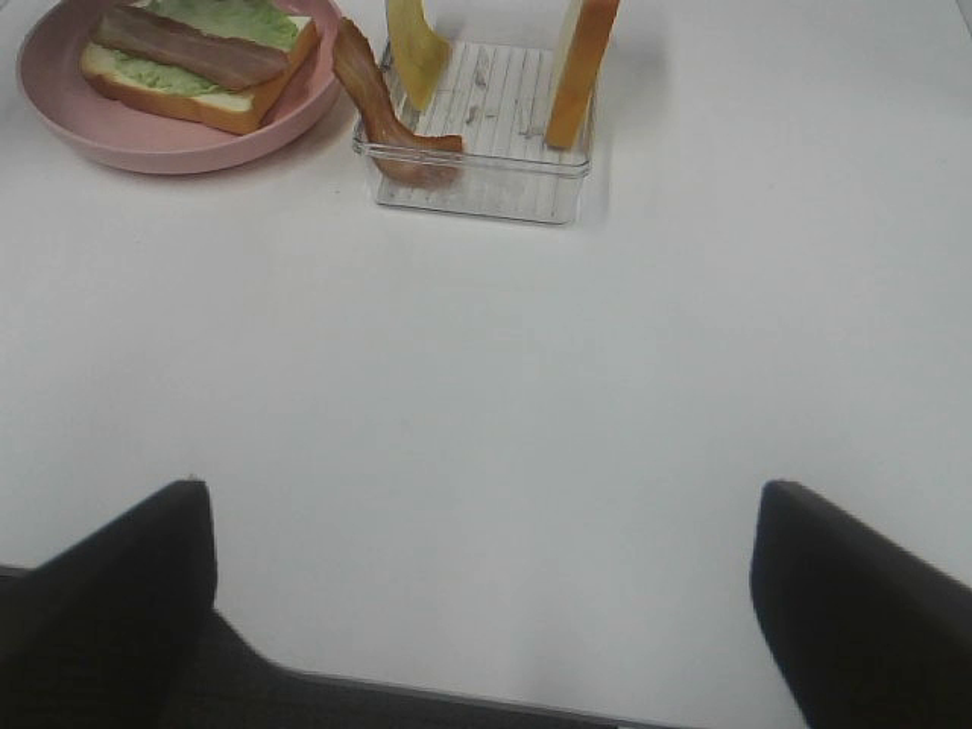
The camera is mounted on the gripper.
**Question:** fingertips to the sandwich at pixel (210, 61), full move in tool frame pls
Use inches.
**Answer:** left: 6.3, then up: 2.5, then forward: 15.7

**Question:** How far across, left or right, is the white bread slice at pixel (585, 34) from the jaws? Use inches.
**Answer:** right: 2.4

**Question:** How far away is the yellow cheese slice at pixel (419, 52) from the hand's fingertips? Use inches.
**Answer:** 17.1

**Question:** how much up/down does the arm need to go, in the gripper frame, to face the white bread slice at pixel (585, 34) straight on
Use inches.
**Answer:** up: 3.1

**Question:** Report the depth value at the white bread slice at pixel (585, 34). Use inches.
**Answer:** 16.3

